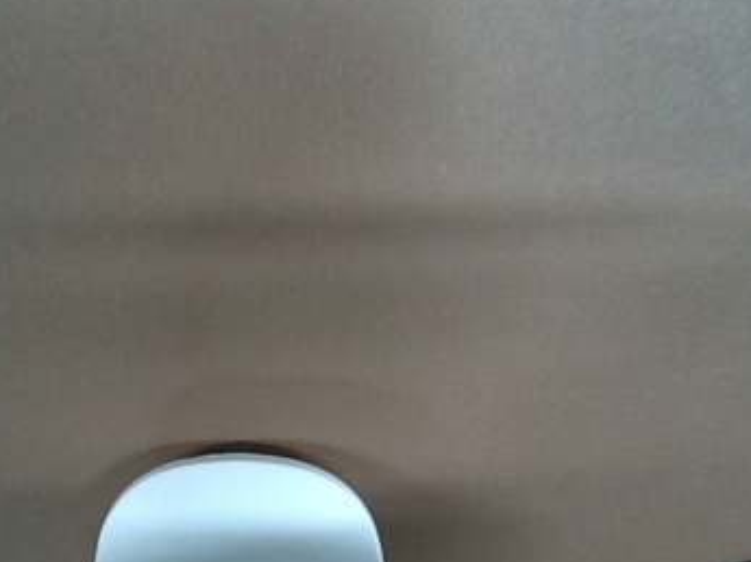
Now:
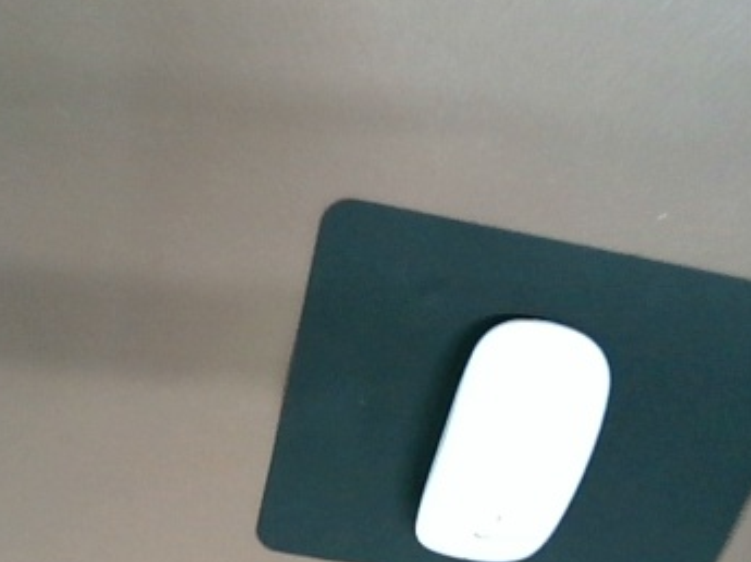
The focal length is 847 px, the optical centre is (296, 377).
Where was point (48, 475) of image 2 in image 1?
out of view
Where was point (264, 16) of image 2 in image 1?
[620, 311]
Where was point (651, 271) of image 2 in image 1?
out of view
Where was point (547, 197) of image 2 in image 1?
out of view
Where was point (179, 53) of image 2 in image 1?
[469, 384]
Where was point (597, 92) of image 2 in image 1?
out of view
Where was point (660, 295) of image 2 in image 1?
out of view
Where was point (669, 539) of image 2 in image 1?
out of view
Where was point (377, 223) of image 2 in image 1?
out of view
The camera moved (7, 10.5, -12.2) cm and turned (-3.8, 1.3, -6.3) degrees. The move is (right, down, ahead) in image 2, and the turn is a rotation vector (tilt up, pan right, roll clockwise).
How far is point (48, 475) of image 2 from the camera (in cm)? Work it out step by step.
In image 1: out of view, so can't triangulate
Depth by eye: about 36.3 cm
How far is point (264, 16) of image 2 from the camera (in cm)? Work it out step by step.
In image 1: (620, 311)
Lens distortion: small
Without the rotation = (620, 311) rotated by (3.8, -1.3, 6.3) degrees = (608, 290)
Shift in x = 608 - 264 = 344 px
Pixels from centre = 608 - 296 = 312 px
Depth = (focal length * move right - pixels from centre * move ahead) / shift = (847 * 7 - 312 * (-12.2)) / 344 = (5929 - (-3806.4)) / 344 = 9735.4 / 344 = 28.3 cm
